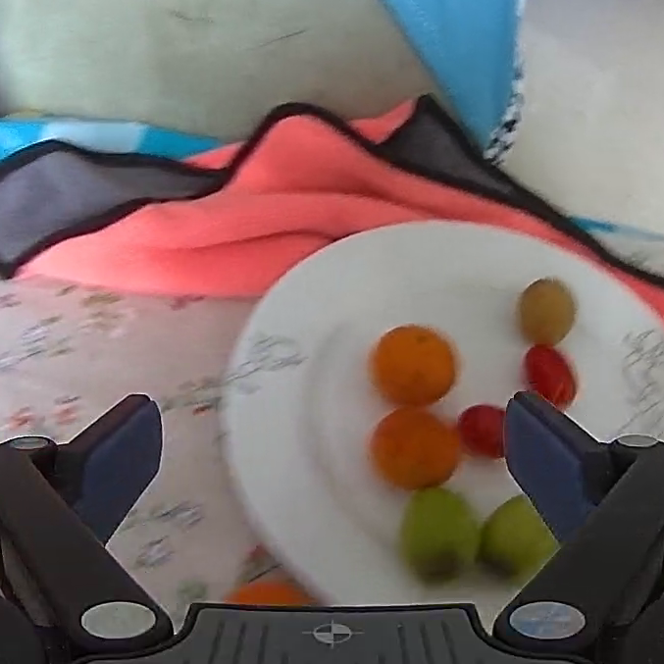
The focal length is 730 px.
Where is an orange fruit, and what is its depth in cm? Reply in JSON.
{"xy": [412, 365], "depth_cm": 27.1}
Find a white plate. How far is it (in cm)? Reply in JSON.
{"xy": [303, 404], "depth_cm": 27.4}
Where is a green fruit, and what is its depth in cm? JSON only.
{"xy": [439, 537], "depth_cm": 22.1}
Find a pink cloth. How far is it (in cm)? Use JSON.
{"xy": [309, 187], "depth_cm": 34.7}
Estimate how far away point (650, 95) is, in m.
1.26
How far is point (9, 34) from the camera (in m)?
0.41
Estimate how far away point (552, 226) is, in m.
0.36
